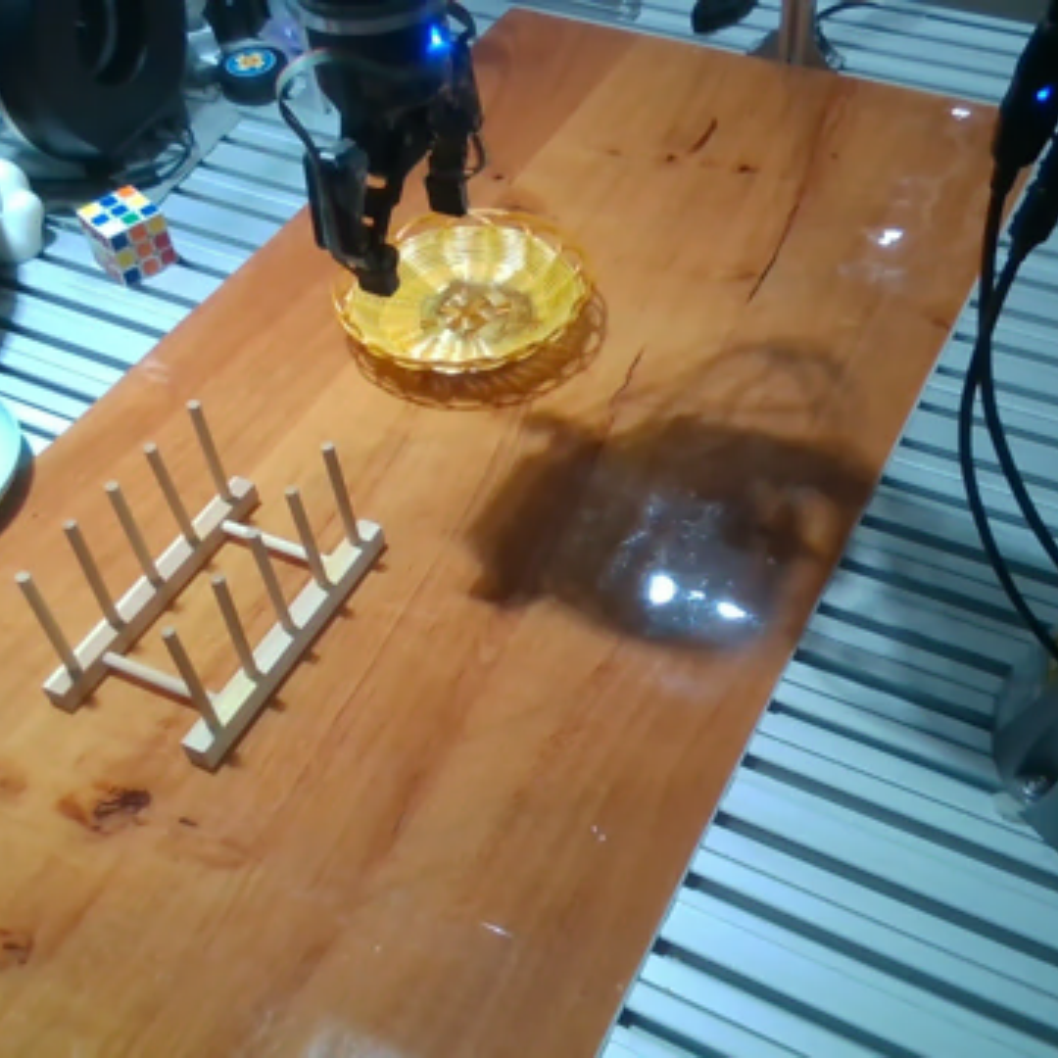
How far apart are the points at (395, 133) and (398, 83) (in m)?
0.043
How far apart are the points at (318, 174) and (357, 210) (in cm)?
2.8
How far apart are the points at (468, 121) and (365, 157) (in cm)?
10.8
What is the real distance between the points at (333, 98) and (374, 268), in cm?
10.0
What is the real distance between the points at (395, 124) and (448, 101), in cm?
8.9
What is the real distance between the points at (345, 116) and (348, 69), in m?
0.030
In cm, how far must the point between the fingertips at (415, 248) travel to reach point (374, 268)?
5.6
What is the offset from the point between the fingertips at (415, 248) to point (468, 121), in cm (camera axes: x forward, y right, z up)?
-1.0, 3.4, 7.5
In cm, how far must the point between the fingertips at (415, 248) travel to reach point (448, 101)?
9.1
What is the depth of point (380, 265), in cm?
78.6
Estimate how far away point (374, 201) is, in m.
0.761
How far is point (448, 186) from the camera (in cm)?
84.4
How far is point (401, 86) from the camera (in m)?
0.713
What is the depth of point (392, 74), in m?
0.707
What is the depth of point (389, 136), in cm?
74.8
